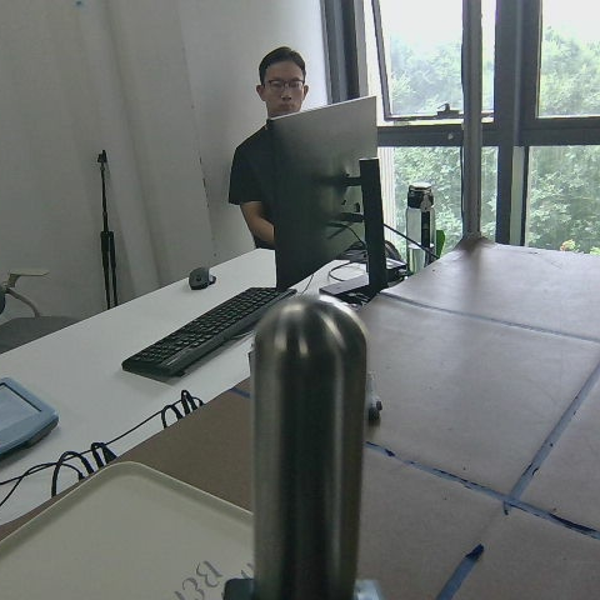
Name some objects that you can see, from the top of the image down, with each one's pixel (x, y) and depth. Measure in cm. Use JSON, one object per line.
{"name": "computer monitor", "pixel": [328, 199], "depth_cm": 118.9}
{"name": "clear water bottle", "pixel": [420, 218], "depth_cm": 137.4}
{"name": "black computer mouse", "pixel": [199, 278], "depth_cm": 157.3}
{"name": "black keyboard", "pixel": [171, 355], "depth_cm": 114.2}

